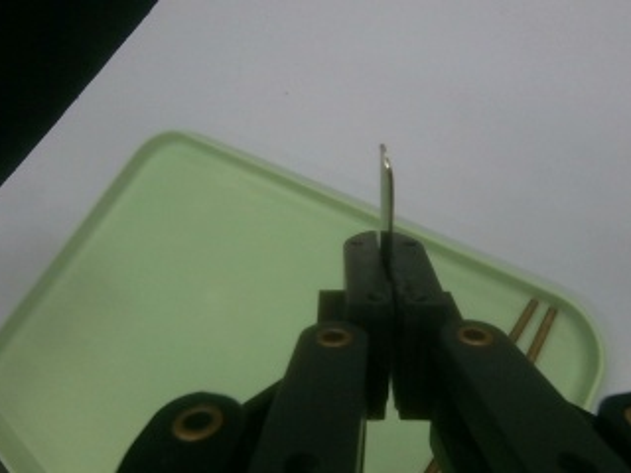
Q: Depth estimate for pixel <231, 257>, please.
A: 31.3 cm
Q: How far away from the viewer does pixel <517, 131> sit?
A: 27.5 cm
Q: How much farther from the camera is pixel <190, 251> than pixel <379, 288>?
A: 24.5 cm
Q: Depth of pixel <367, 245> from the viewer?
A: 10.9 cm
